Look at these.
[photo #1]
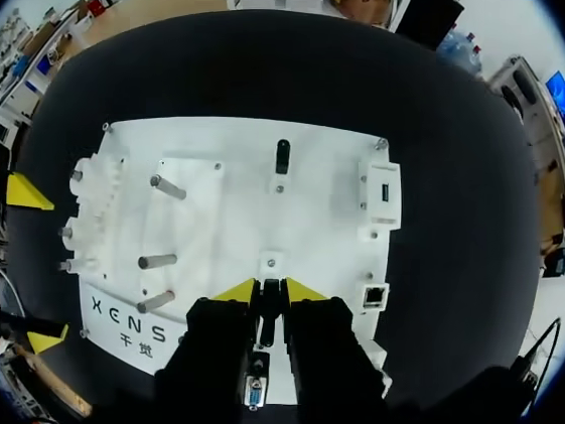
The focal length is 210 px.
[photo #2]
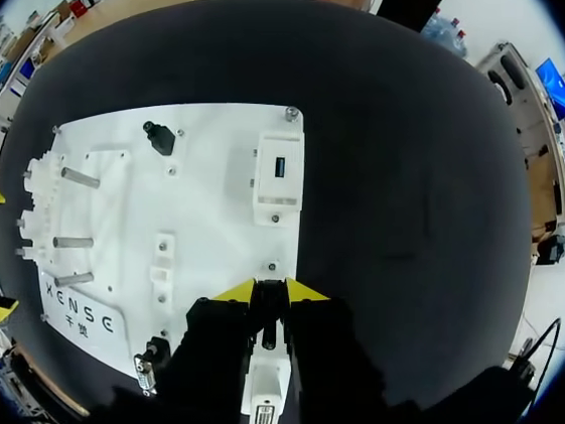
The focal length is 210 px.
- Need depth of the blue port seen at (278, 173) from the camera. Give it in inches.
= 4.7
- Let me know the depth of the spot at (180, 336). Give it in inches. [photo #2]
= 4.9
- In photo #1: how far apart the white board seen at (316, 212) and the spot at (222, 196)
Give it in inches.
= 2.8
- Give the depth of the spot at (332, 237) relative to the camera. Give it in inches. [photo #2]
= 5.7
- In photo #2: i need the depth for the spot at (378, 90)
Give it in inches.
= 6.4
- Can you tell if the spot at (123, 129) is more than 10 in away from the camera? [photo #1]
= No
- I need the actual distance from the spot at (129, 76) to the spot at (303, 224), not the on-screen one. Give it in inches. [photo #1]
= 11.2
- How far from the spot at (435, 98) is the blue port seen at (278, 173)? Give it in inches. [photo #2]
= 8.3
